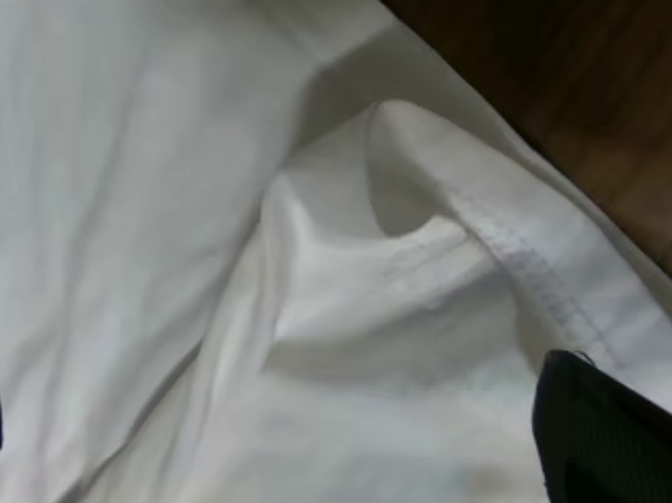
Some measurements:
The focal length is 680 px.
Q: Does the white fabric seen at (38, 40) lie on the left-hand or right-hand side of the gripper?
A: From what I can see, left.
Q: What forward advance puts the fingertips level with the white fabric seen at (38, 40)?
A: Roughly 0.133 m ahead of the tips.
